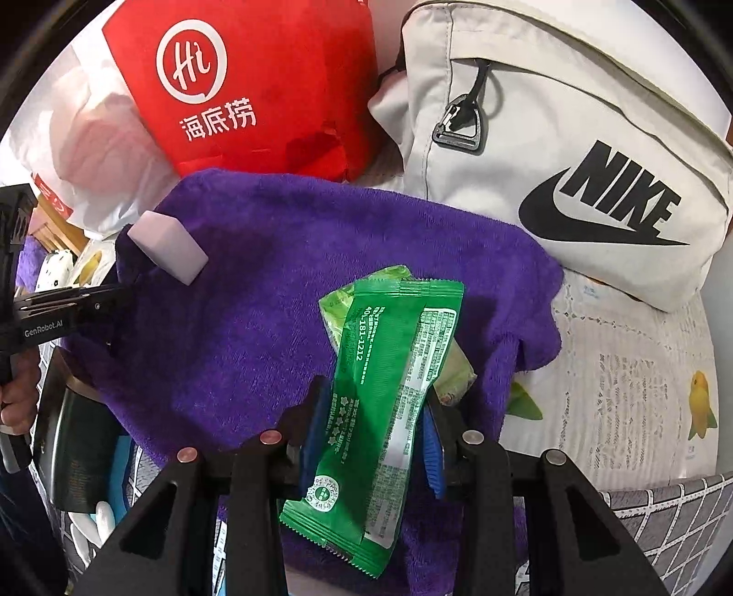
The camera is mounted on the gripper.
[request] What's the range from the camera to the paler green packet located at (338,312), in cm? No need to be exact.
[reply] 14
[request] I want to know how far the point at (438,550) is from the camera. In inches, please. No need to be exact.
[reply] 3
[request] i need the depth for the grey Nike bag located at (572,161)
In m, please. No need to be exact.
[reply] 0.11
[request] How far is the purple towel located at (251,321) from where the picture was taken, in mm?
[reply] 175
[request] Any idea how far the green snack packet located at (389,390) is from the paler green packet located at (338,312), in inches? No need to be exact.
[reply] 2
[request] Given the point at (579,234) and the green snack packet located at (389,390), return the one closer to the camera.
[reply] green snack packet located at (389,390)
